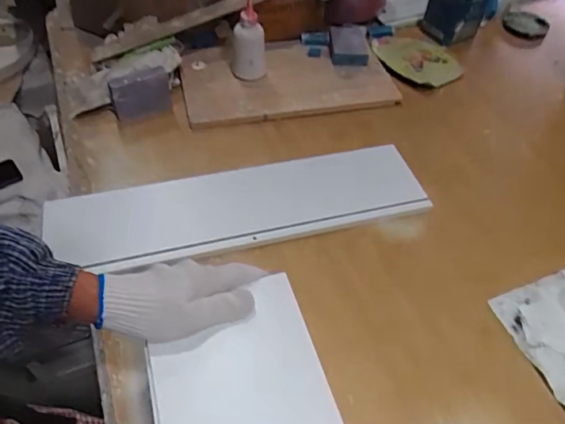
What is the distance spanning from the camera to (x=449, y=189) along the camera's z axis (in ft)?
2.410

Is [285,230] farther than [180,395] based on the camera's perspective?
Yes

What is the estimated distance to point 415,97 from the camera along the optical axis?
0.854m

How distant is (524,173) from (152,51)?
2.266ft

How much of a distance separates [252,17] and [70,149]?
1.317 feet

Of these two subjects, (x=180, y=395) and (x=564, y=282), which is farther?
(x=564, y=282)

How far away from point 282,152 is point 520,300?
463mm

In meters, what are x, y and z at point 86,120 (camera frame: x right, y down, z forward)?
(-0.345, -0.160, 0.794)

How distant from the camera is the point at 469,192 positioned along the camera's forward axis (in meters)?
0.734

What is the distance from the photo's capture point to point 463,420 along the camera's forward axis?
47.6 centimetres

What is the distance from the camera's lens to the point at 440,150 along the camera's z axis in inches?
29.93

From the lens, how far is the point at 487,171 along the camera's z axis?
745mm

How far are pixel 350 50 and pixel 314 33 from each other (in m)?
0.081

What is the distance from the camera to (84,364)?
121.8 cm

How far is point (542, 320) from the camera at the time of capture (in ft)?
1.879

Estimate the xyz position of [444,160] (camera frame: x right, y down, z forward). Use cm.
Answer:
(27.0, -8.6, 75.1)

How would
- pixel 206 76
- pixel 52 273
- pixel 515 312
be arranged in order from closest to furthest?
pixel 52 273 < pixel 515 312 < pixel 206 76

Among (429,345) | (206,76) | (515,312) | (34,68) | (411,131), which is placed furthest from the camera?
(34,68)

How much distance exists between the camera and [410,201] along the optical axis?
0.681 meters

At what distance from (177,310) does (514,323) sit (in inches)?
17.05

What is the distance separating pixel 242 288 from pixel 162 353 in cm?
9.2

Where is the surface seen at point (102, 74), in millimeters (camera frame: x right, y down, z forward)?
(-326, -248, 819)

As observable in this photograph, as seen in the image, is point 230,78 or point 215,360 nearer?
point 215,360
